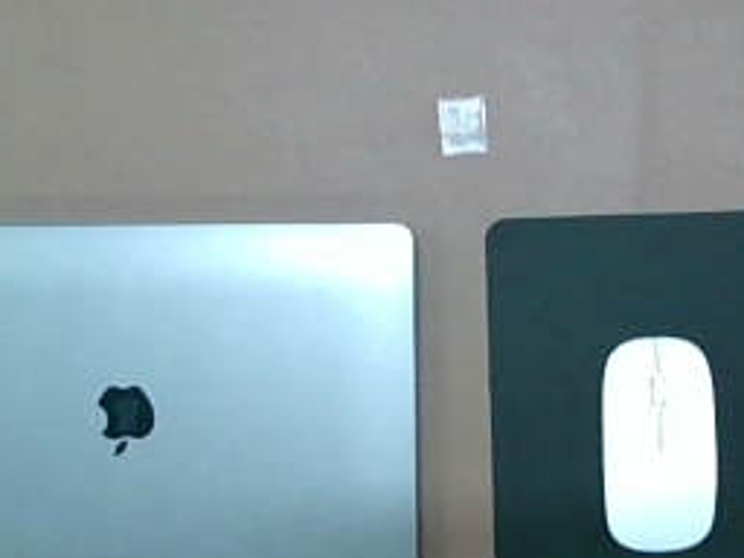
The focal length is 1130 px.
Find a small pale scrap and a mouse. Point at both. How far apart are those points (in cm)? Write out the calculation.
Small pale scrap: at (463, 114), depth ~ 58.7 cm
Mouse: at (658, 376), depth ~ 59.5 cm
Difference in the image plane ~ 17.1 cm
Depth difference = 59.5 - 58.7 = 0.8 cm
Total distance = sqrt(difference in the image plane**2 + depth difference**2) = sqrt(17.1**2 + 0.8**2) = 17.1 cm
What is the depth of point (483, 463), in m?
0.60
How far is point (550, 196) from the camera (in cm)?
58.9
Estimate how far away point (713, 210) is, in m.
0.59
